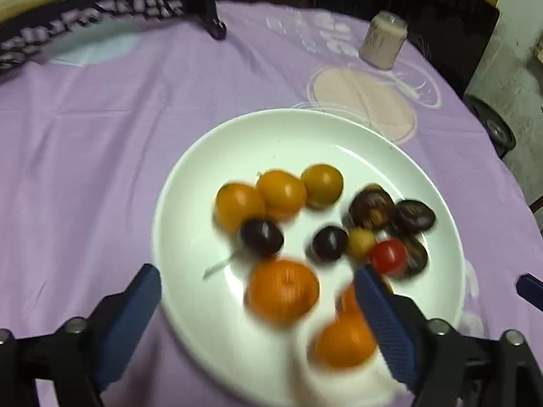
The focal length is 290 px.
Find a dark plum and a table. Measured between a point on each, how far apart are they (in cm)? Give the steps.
Dark plum: at (261, 237), depth ≈ 17.8 cm
Table: at (41, 196), depth ≈ 21.0 cm
Gap in the image plane ≈ 19.5 cm
Depth gap = 21.0 − 17.8 = 3.2 cm
Distance = √(gap in the image plane² + depth gap²) = √(19.5² + 3.2²) = 19.8 cm
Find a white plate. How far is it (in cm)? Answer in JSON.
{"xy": [208, 171], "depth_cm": 23.2}
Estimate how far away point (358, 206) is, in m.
0.224
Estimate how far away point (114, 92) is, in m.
0.307
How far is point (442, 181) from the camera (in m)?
0.302
